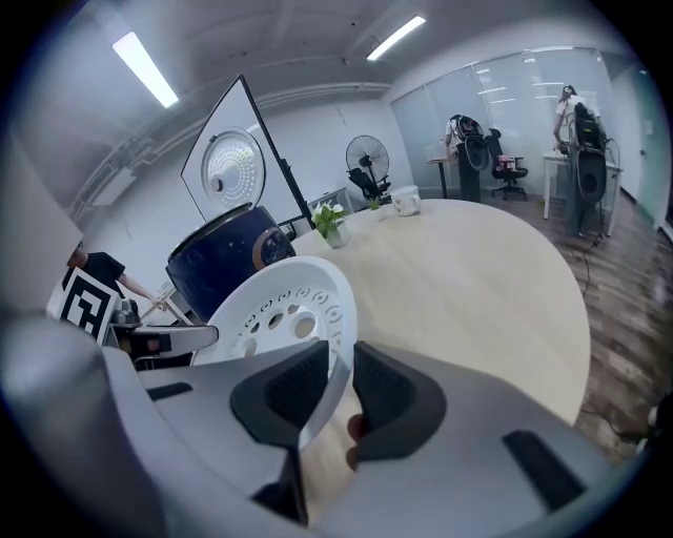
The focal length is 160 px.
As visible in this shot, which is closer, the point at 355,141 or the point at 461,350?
the point at 461,350

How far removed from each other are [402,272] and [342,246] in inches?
10.23

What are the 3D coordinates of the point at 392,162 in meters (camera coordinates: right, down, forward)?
(1.247, -2.592, 3.493)

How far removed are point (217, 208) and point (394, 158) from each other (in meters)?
4.32

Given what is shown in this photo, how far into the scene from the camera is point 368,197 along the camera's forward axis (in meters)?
3.37

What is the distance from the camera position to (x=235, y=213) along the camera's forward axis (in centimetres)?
25.2

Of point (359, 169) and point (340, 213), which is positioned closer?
point (340, 213)

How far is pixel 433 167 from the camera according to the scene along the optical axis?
3.09 meters

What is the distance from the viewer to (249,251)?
256mm

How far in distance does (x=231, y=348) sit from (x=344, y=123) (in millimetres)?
4150

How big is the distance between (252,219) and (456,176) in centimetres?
405.0

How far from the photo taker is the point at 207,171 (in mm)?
368

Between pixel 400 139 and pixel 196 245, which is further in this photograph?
pixel 400 139

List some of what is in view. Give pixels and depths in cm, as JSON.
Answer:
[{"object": "cooker", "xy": [227, 263], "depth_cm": 23.3}, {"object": "fan", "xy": [366, 162], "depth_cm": 224.2}]

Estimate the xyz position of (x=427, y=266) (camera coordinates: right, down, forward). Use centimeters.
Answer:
(16.0, 0.3, 28.1)

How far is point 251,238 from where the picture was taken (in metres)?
0.26

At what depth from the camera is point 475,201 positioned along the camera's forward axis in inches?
73.62

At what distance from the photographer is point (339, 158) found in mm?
3004
